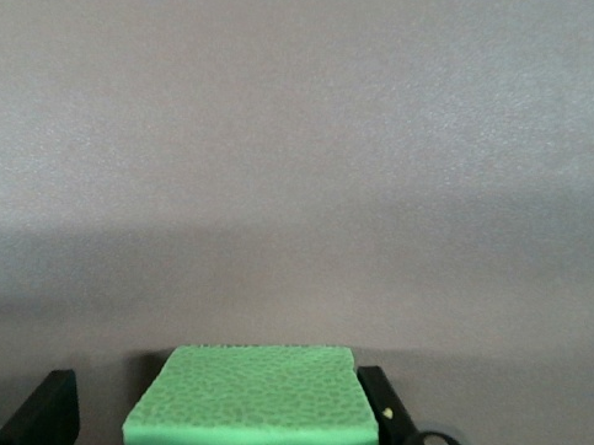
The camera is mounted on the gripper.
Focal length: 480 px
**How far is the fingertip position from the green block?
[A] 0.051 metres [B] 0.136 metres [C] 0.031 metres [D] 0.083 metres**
[A] 0.051 metres

